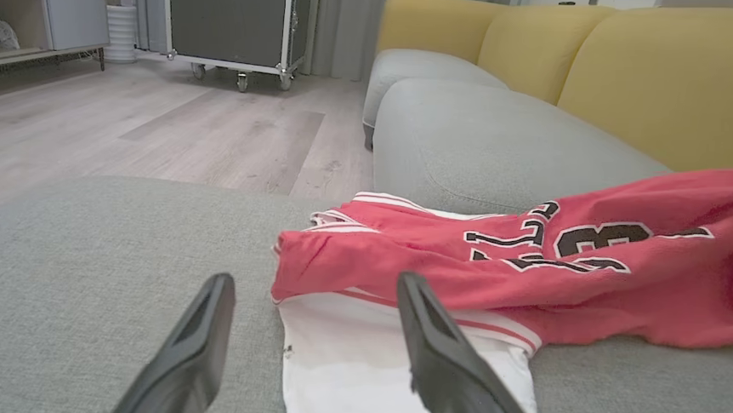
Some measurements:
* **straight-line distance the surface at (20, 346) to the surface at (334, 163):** 150.0 centimeters
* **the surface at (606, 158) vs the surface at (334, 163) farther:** the surface at (334, 163)
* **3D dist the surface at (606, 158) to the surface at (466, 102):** 41.3 centimeters
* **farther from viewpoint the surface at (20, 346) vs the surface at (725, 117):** the surface at (725, 117)
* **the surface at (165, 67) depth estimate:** 288.6 centimeters
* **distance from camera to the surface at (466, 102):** 113.9 centimeters
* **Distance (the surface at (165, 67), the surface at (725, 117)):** 301.6 centimeters
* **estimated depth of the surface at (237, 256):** 28.8 centimeters
